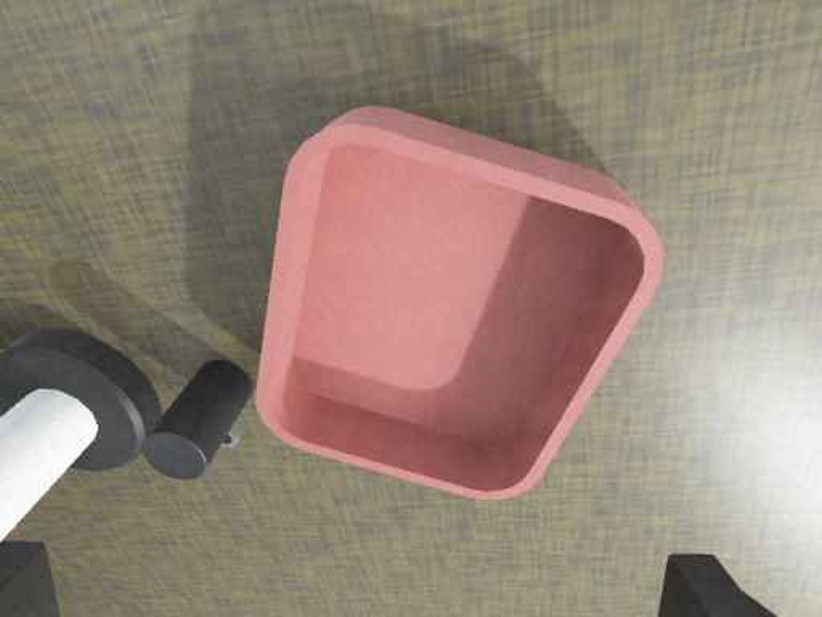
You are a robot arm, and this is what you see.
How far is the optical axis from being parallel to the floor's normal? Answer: ~31 deg.
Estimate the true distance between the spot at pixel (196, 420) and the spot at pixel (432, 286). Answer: ~0.123m.
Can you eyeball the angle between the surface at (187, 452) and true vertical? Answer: ~89 deg.
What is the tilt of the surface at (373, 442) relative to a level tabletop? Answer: ~90 deg.
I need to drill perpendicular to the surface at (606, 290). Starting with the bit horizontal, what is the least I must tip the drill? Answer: ~1 deg.
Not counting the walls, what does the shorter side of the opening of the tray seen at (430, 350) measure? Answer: ~0.122m.
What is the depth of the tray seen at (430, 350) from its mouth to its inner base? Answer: ~0.032m.
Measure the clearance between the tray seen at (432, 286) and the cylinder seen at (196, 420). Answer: ~0.024m.
